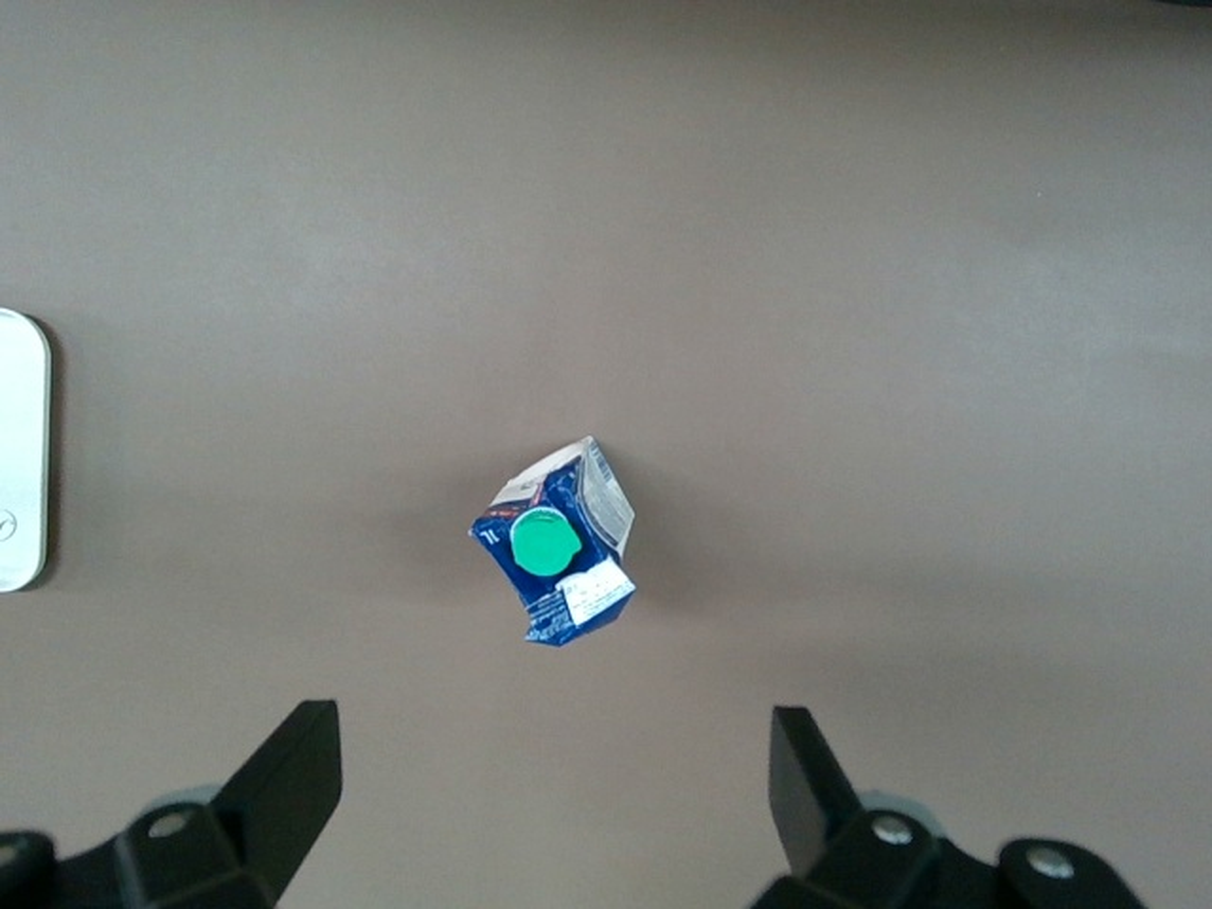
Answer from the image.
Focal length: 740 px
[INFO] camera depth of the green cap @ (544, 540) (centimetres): 37
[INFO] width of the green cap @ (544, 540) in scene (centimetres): 3
